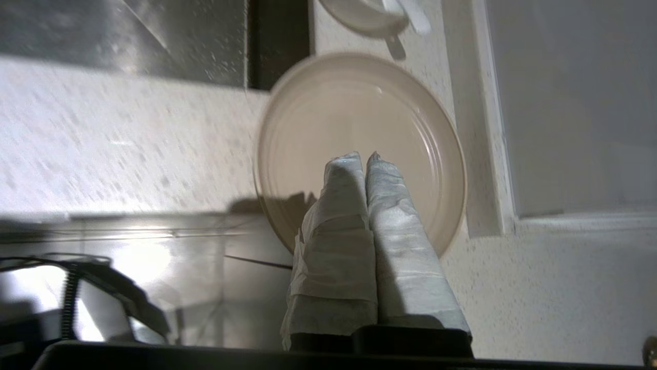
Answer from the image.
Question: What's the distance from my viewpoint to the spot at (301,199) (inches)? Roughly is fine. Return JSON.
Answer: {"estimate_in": 10}

